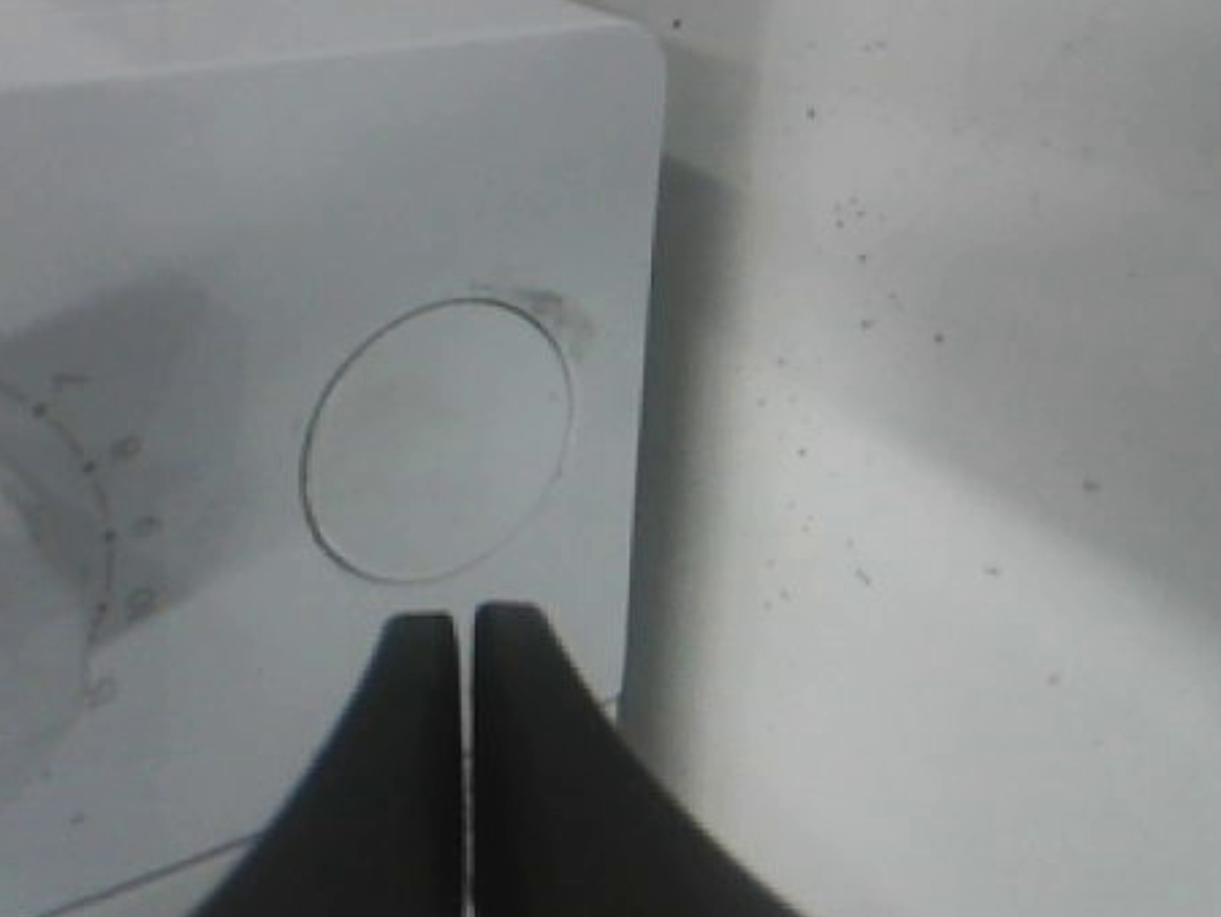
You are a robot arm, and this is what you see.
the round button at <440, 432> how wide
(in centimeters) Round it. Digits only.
3
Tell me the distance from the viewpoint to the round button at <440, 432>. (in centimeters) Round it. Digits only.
15
